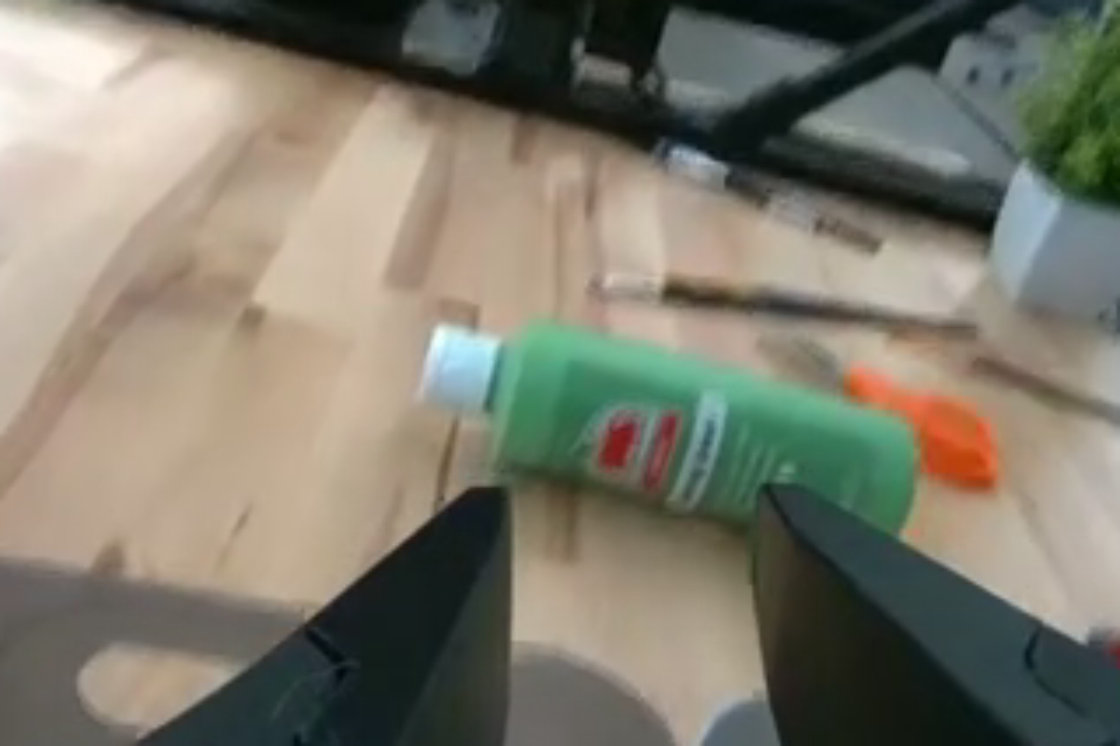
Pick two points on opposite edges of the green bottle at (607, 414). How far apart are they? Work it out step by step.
Physical size ≈ 16.0 cm
Edges: (423, 368), (912, 490)
Size in the image = √((912 - 423)² + (490 - 368)²) = 504 px
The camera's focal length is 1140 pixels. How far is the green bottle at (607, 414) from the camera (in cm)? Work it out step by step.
Distance from the camera = focal length · physical size / size in the image = 1140 · 16.0 / 504 = 36.2 cm
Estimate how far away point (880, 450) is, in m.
0.359
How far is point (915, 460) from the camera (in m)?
0.363
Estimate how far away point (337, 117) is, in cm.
63.7
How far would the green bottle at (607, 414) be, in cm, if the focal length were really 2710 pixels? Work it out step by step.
Distance from the camera = focal length · physical size / size in the image = 2710 · 16.0 / 504 = 86.0 cm
